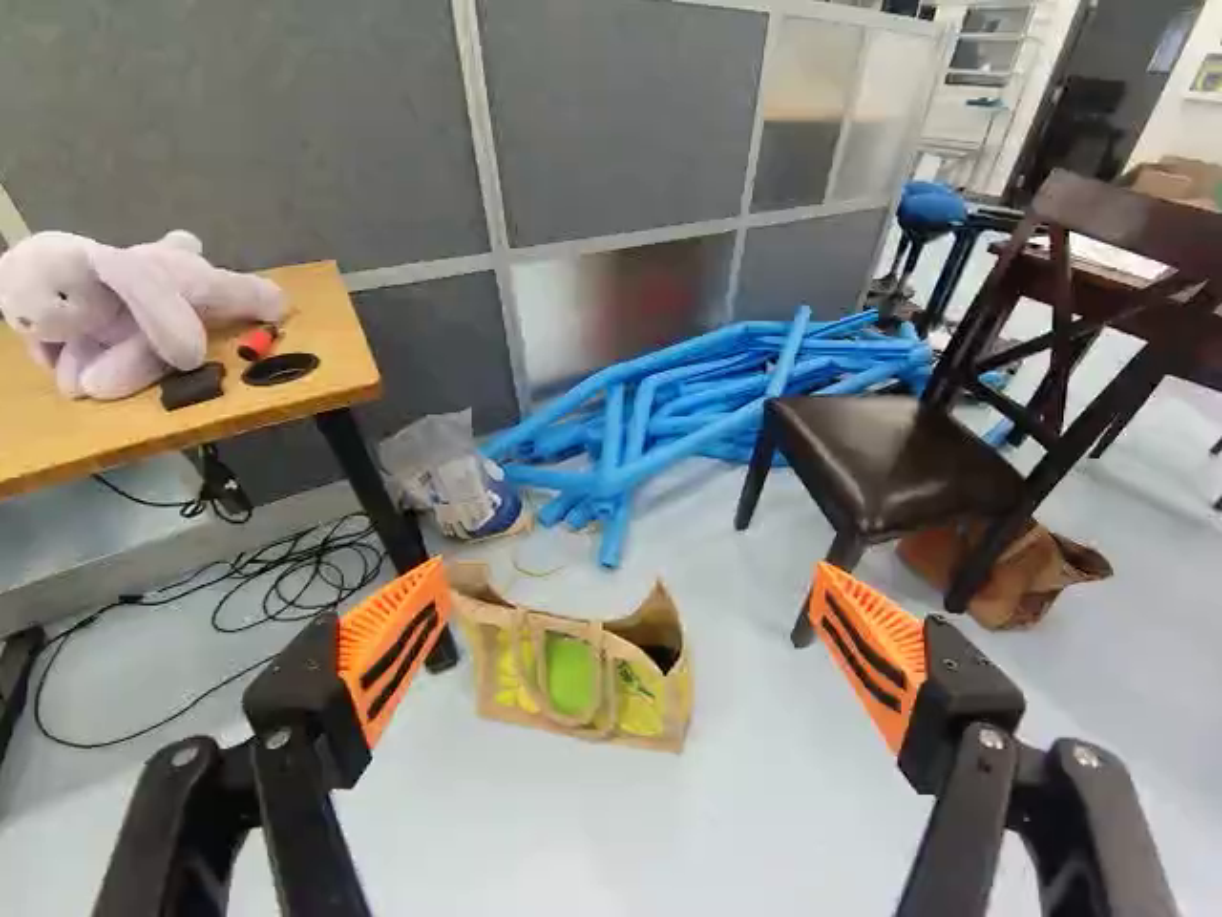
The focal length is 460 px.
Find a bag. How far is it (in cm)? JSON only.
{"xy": [587, 679], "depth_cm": 88.0}
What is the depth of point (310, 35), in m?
0.81
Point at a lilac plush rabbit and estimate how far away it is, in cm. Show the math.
Pixel: (107, 316)
Endpoints: (143, 245), (143, 388)
Size in the image = 388 - 245 = 143 px
Actual size: about 17.9 cm
Distance from the camera = focal length * actual size / size in the image = 460 * 17.9 / 143 = 57.6 cm
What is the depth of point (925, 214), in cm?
216.1
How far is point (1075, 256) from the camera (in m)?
0.84
